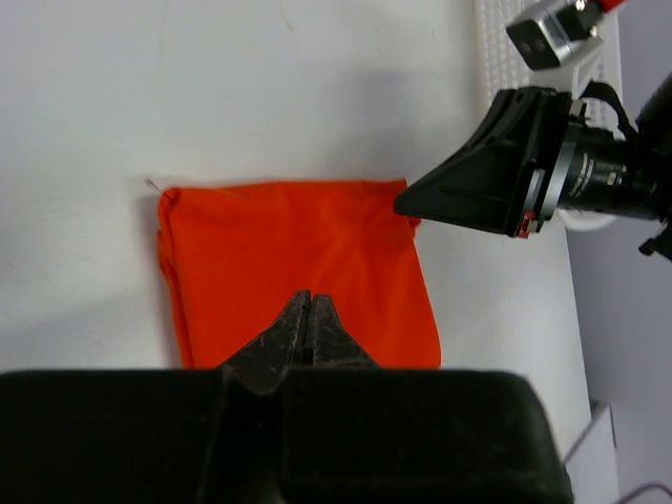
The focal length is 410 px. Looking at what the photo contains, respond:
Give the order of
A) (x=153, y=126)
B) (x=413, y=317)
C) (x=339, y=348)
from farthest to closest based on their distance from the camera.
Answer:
(x=413, y=317), (x=153, y=126), (x=339, y=348)

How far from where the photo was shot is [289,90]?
33.3 cm

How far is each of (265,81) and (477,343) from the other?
1.225 feet

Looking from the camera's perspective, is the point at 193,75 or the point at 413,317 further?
the point at 413,317

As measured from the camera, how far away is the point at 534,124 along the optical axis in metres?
0.272

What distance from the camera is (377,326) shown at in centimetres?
36.8

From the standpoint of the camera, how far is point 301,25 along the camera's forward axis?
0.340 metres

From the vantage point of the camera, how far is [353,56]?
0.374 meters

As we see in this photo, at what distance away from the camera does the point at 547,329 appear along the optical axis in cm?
60.2

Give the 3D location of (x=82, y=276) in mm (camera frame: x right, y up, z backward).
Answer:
(-147, -12, -244)

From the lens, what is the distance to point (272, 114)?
12.74 inches

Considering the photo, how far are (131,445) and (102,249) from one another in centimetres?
25.2

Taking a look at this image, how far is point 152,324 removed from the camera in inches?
10.55

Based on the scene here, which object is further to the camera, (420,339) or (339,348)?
(420,339)

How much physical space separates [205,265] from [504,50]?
40.7 cm

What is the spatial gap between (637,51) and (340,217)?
1.759ft

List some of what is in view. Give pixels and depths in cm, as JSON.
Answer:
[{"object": "orange cloth", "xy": [294, 263], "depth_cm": 31.9}]

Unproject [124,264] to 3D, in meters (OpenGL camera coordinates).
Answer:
(-0.128, -0.005, -0.258)
